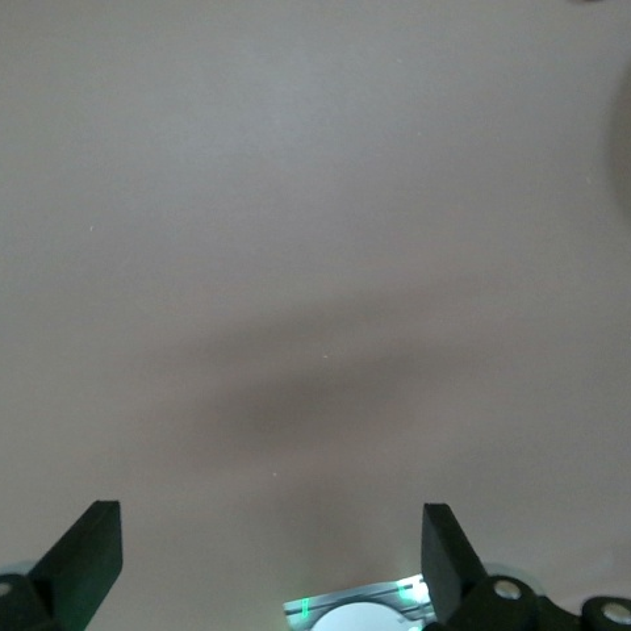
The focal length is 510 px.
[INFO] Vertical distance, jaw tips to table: 42 cm
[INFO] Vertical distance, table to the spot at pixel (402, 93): 0 cm
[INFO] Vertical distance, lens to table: 56 cm
